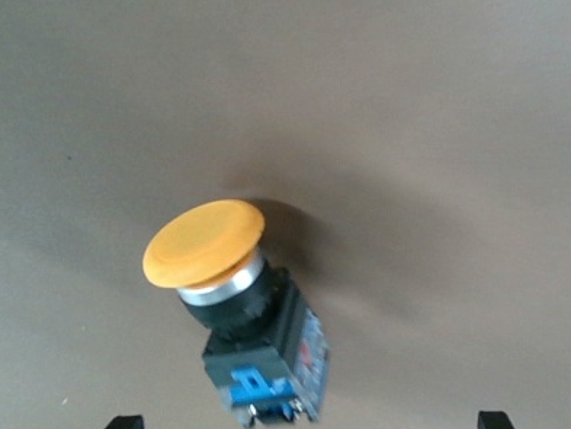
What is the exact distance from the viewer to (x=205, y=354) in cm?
19.1

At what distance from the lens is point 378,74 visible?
16.3 centimetres

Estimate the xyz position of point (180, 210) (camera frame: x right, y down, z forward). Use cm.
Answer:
(-3.6, -0.2, 20.5)

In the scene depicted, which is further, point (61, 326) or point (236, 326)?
point (61, 326)

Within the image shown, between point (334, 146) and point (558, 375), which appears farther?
point (558, 375)

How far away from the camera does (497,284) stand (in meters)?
0.190

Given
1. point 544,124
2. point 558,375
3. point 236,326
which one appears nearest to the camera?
point 544,124

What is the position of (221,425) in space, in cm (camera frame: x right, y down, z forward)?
(-2.9, 9.6, 26.1)

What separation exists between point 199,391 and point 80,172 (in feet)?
0.358

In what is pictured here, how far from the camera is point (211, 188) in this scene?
0.648 feet

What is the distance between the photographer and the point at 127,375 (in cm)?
25.6

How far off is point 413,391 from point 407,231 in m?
0.076

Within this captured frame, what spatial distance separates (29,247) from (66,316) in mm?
34

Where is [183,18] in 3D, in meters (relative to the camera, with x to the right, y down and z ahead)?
(-0.029, -0.057, 0.168)

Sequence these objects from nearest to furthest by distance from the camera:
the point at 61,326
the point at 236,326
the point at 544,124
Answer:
1. the point at 544,124
2. the point at 236,326
3. the point at 61,326

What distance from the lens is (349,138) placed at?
175 millimetres

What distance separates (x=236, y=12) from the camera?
0.536 feet

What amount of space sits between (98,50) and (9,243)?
9.3cm

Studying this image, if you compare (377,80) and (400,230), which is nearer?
(377,80)

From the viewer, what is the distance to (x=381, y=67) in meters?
0.161

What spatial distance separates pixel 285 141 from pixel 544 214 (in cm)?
8.6

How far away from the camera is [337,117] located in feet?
0.566

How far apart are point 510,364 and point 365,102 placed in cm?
11.6
